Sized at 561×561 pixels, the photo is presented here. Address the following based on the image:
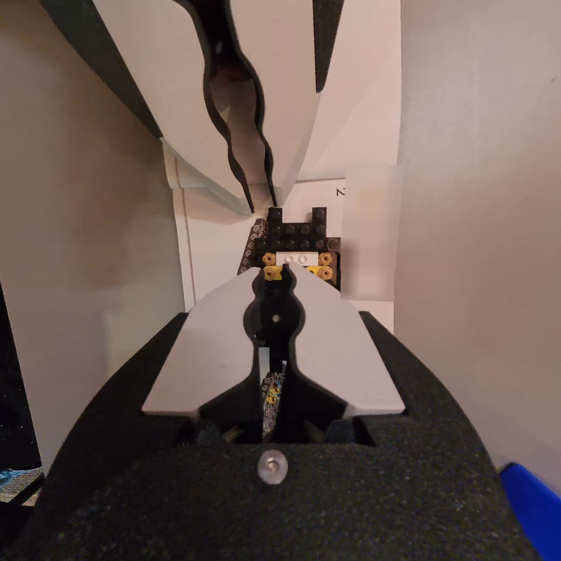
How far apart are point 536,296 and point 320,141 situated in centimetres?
15.2

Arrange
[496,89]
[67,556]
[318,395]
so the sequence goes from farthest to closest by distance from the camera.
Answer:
[496,89] > [318,395] > [67,556]

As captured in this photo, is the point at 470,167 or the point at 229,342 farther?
the point at 470,167

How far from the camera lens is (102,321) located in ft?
0.556

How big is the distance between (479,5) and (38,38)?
241 millimetres

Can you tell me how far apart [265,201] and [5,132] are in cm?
16.6

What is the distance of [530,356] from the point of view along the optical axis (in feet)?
0.509

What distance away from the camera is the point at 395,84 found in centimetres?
14.4

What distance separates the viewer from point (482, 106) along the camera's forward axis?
142mm

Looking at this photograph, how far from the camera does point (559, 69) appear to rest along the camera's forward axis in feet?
0.454

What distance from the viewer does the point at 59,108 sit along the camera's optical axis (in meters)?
0.156

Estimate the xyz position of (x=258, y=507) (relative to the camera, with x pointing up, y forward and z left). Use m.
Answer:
(-0.039, 0.043, 0.004)

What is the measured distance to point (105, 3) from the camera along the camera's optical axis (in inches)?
3.06

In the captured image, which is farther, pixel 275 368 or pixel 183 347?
pixel 275 368

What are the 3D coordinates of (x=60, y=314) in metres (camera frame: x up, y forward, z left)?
(-0.023, 0.171, 0.148)

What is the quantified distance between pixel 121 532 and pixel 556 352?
0.720ft

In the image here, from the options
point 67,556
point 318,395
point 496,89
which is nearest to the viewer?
point 67,556

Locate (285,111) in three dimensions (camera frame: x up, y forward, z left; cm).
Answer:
(6.7, 10.7, -0.2)

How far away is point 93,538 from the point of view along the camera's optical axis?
3.9 cm

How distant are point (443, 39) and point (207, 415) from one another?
0.668 feet

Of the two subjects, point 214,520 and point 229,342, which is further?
point 229,342

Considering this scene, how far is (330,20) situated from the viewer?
0.089 m

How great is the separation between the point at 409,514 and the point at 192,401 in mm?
50
